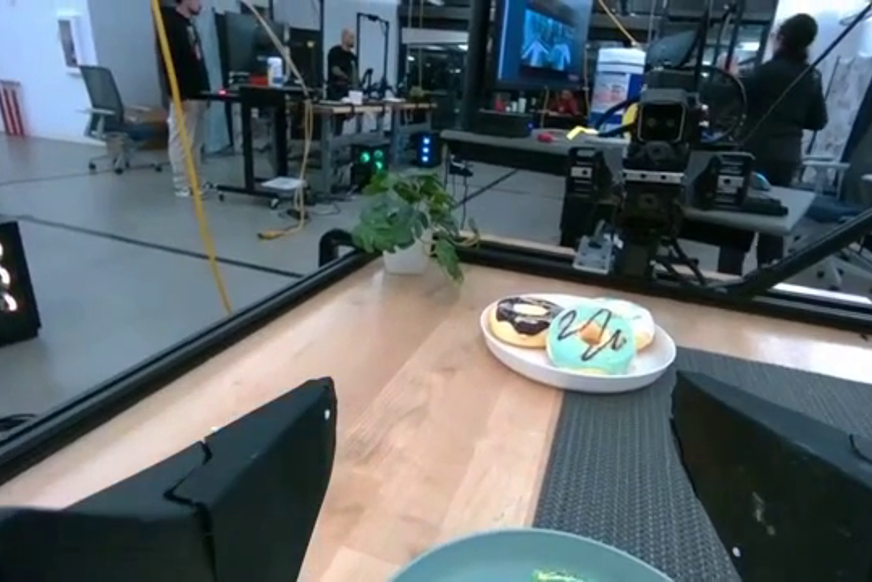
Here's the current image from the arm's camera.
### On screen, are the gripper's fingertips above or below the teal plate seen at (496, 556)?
above

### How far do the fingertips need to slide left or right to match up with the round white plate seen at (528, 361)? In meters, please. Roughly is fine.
0.06 to the right

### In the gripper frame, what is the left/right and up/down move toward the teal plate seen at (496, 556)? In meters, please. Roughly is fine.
0.01 to the right, 0.18 down

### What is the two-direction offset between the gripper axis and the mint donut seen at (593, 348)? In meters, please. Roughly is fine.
0.12 to the right, 0.15 down

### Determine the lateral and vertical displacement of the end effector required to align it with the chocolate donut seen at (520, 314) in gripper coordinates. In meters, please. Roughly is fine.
0.06 to the right, 0.15 down

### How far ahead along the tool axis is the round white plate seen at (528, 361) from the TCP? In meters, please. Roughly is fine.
0.33

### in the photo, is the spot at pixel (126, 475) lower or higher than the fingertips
lower

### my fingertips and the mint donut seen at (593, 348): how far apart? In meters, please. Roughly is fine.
0.39

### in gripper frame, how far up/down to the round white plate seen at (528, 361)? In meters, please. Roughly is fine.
0.16 down

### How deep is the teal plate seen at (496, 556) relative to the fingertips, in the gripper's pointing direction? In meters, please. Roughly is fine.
0.12

